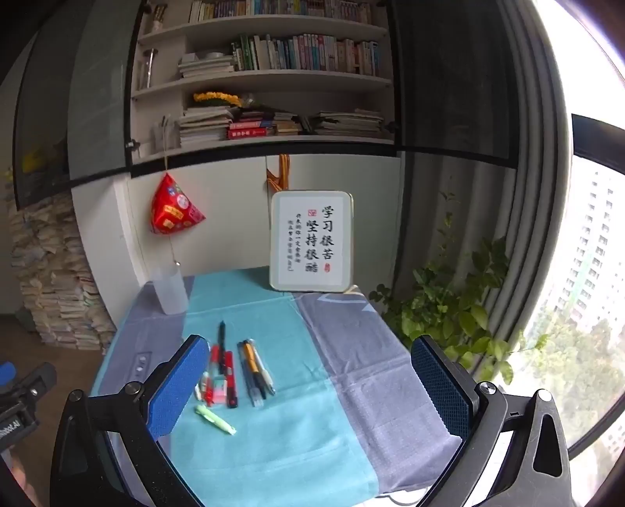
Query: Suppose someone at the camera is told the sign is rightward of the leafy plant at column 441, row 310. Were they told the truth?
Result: no
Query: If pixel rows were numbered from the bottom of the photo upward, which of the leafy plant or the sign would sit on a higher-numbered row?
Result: the sign
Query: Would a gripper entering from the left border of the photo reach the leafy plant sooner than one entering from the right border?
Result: no
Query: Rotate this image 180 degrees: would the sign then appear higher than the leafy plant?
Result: no
